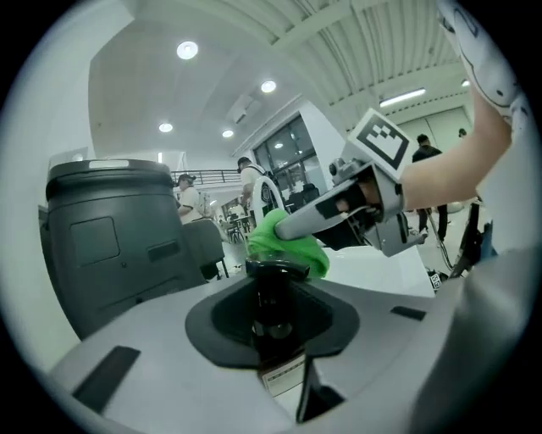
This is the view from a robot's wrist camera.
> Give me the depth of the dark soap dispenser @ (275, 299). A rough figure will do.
8 centimeters
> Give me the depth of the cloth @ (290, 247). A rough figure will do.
15 centimeters
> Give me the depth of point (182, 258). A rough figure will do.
42 centimeters
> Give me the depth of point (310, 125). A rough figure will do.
419 centimeters
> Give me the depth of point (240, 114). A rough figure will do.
415 centimeters
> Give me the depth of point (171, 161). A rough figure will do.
450 centimeters
